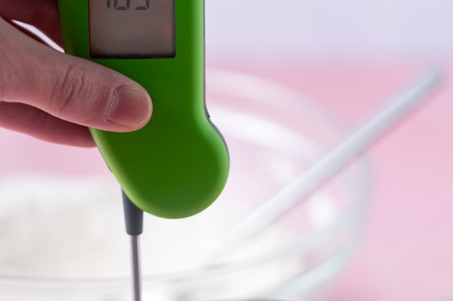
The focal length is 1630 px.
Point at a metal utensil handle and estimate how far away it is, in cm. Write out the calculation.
Pixel: (330, 163)
Opposite edges: (202, 264), (440, 73)
Apparent span = √((440 - 202)² + (264 - 73)²) = 305 px
Physical span ≈ 13.1 cm
Distance from the camera = focal length × physical span / apparent span = 1630 × 13.1 / 305 = 70.0 cm
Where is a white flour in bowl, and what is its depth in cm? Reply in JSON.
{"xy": [64, 232], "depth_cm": 75.6}
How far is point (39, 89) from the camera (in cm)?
50.1
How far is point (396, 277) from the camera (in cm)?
79.1
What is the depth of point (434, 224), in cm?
85.4
